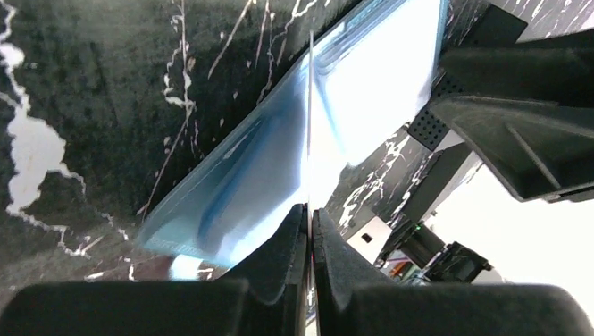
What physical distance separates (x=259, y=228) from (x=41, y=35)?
12.0 cm

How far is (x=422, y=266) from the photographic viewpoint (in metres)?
0.63

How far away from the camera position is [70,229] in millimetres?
113

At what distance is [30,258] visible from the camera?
0.362 ft

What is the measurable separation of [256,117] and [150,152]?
3.8 centimetres

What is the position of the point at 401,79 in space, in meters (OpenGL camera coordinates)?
(0.052, 0.044, -0.188)

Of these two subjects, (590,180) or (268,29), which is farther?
(590,180)

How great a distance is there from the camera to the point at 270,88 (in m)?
0.13

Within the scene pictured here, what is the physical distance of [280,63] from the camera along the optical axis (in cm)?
12.9

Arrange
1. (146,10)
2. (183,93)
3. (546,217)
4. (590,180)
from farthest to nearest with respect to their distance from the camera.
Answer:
1. (546,217)
2. (590,180)
3. (183,93)
4. (146,10)

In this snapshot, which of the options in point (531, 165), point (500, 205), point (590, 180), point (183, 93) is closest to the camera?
point (183, 93)

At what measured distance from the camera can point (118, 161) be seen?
4.26 inches

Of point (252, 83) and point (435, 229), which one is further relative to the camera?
point (435, 229)

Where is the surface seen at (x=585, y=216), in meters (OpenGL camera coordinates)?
(0.542, -0.092, -0.693)

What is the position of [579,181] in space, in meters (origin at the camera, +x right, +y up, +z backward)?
(0.147, -0.007, -0.192)

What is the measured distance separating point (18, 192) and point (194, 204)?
0.191ft

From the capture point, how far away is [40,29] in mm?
73

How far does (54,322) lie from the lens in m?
0.03

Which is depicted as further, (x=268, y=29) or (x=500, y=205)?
(x=500, y=205)

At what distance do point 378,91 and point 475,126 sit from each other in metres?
0.06

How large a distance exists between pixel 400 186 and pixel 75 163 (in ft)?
1.12

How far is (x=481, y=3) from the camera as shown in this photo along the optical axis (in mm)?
216

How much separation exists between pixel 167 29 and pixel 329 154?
10.9 cm
